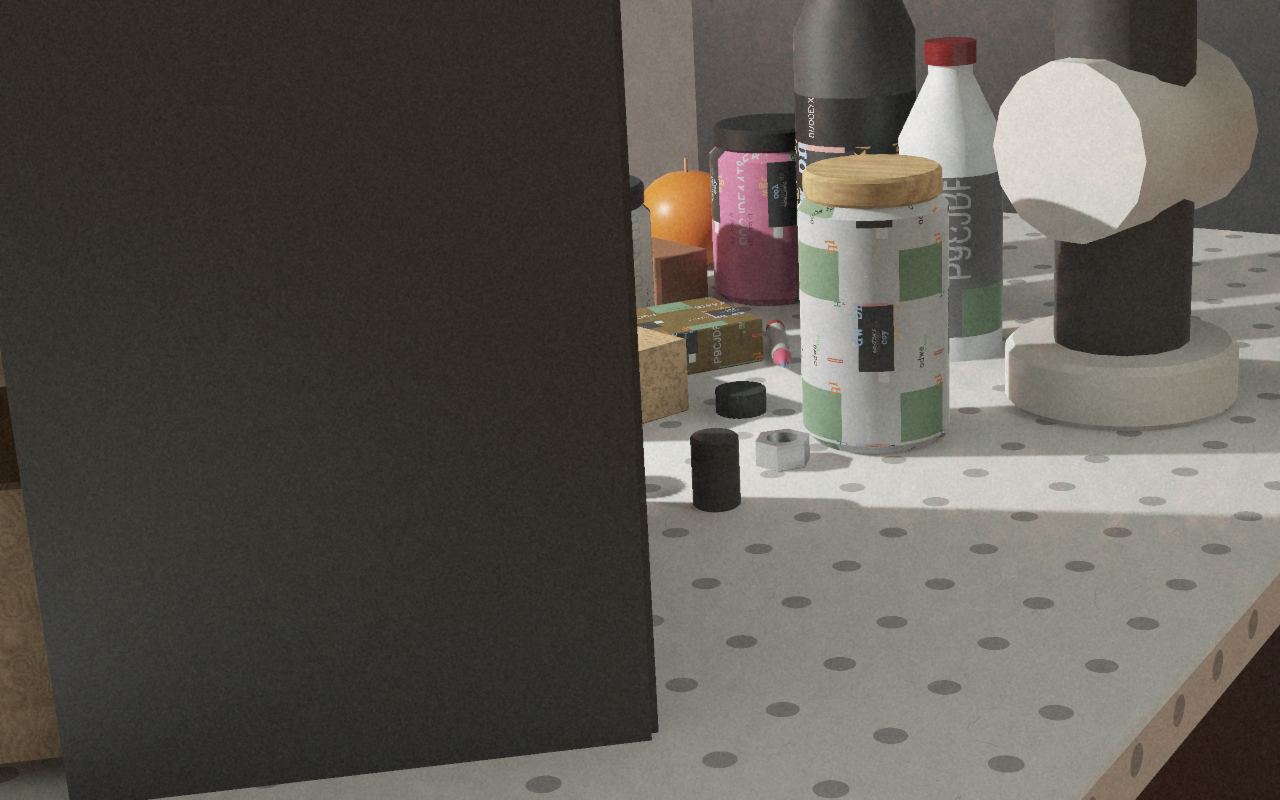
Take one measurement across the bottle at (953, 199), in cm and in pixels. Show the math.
True size ≈ 19.1 cm
Edge pixels: (939, 38), (967, 360)
Size in pixels = √((967 - 939)² + (360 - 38)²) = 323 px
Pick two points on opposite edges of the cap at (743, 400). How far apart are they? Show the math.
True size ≈ 2.8 cm
Edge pixels: (715, 400), (765, 400)
Size in pixels = 765 - 715 = 50 px
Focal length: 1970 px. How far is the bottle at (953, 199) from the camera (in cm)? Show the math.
Depth = focal length × true size / size in pixels = 1970 × 19.1 / 323 = 116.5 cm
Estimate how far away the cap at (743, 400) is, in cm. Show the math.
Depth = focal length × true size / size in pixels = 1970 × 2.8 / 50 = 110.3 cm
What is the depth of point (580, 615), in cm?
71.5
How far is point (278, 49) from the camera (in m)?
0.641
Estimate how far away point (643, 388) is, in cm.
109.0
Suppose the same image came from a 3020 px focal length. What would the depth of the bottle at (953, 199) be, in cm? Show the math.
Depth = focal length × true size / size in pixels = 3020 × 19.1 / 323 = 178.6 cm
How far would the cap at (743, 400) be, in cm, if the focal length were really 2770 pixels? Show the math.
Depth = focal length × true size / size in pixels = 2770 × 2.8 / 50 = 155.1 cm
